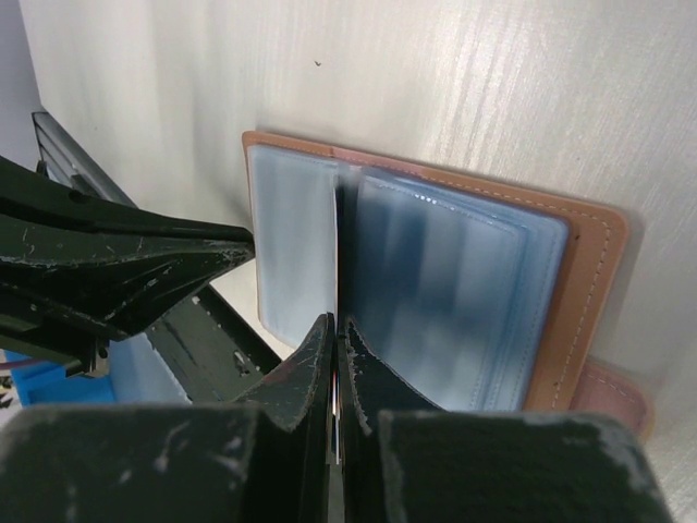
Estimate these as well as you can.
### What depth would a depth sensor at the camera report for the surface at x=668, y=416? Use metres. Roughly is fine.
0.10 m

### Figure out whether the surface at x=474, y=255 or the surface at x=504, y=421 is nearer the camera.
the surface at x=504, y=421

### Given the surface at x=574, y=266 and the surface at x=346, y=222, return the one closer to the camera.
the surface at x=574, y=266

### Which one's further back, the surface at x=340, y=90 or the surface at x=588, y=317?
the surface at x=340, y=90

